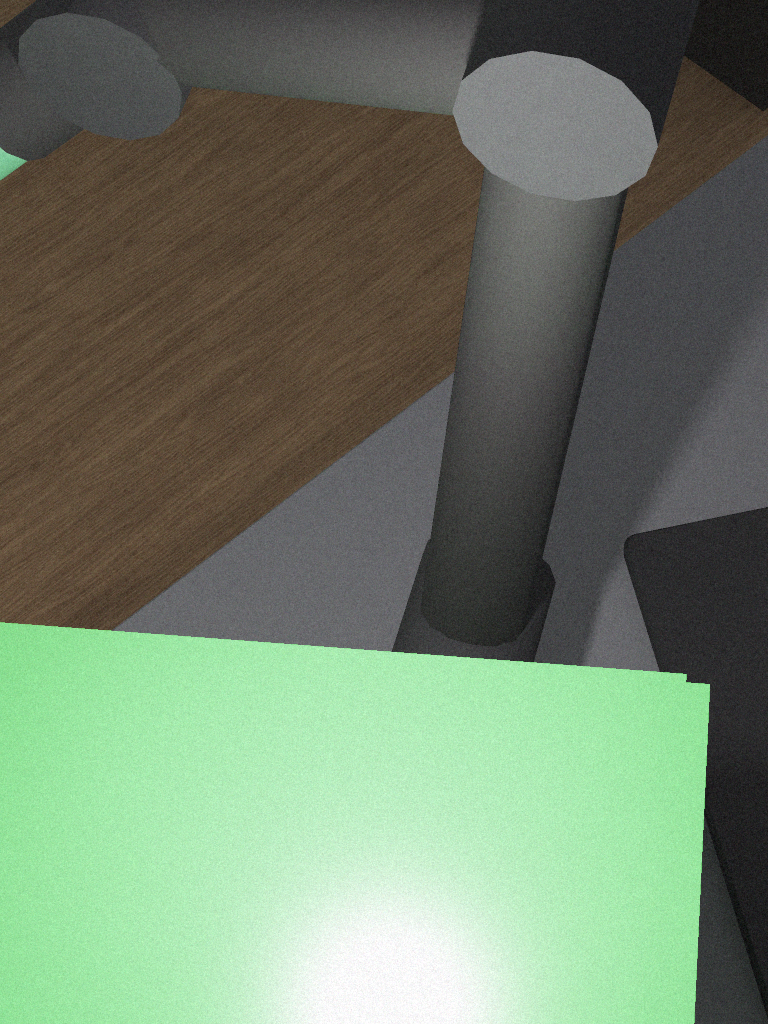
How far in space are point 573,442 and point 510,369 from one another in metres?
0.490

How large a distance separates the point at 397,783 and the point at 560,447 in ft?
0.620

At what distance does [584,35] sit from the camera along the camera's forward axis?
65.9 centimetres

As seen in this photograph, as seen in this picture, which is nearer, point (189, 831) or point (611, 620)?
point (189, 831)

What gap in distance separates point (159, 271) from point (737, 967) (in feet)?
5.019

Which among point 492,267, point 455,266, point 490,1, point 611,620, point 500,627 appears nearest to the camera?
point 490,1

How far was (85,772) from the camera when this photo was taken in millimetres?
739

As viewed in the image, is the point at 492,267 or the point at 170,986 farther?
the point at 492,267

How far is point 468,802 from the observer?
0.725 m

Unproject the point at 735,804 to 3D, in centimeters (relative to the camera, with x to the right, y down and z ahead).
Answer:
(18.2, 15.1, 114.7)

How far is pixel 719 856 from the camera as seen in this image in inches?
44.73

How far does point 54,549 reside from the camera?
2.294 metres

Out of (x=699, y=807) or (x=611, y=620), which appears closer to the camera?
(x=699, y=807)

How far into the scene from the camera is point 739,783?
1154mm

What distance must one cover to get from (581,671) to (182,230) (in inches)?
72.35

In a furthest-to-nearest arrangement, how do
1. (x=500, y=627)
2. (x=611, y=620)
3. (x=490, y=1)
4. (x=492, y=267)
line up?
(x=611, y=620) → (x=500, y=627) → (x=492, y=267) → (x=490, y=1)

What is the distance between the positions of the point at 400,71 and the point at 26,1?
6.984ft

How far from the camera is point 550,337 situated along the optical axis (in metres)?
0.790

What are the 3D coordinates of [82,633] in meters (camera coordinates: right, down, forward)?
(-0.105, 0.042, 0.769)

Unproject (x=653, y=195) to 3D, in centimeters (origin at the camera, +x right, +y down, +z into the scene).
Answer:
(30.5, -35.8, 250.9)

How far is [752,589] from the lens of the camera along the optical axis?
1218 millimetres

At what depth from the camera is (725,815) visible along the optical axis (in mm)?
1144

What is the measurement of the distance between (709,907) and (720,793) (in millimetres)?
60
